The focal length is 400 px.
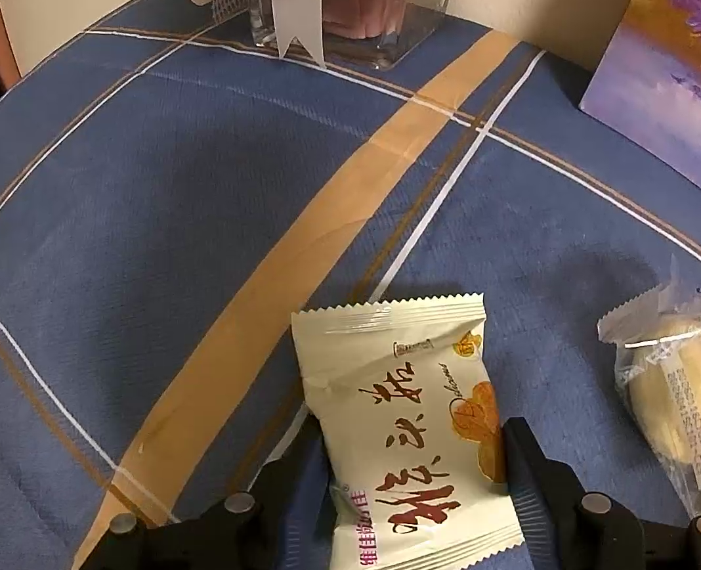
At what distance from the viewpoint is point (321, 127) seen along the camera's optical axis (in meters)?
0.196

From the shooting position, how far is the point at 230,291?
14.8 cm

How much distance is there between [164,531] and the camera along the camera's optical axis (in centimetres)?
6.6

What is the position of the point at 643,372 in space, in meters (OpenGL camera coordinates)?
(0.095, -0.027, -0.104)

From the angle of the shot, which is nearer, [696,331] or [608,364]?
[696,331]

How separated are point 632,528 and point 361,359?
8.7 cm

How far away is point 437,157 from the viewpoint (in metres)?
0.186

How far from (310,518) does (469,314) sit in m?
0.083

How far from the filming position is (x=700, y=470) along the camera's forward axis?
80 mm

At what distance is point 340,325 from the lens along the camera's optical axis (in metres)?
0.125

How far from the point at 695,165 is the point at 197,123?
31.0cm

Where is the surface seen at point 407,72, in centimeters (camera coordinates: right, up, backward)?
(3.1, 13.4, -22.7)

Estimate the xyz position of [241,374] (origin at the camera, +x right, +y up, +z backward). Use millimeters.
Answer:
(-38, -30, -133)

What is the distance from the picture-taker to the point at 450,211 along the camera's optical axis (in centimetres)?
16.9

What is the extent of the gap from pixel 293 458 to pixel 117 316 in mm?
100

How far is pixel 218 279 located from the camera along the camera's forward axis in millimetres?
151

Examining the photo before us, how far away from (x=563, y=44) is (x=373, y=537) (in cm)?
35.6

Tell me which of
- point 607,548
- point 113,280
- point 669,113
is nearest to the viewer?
point 607,548

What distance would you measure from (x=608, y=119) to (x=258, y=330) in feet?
0.809

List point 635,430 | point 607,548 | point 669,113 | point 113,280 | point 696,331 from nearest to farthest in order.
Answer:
point 607,548 < point 696,331 < point 635,430 < point 113,280 < point 669,113

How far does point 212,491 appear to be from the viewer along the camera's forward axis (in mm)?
113

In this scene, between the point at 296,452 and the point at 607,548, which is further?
the point at 296,452

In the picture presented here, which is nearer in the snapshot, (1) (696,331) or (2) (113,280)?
(1) (696,331)
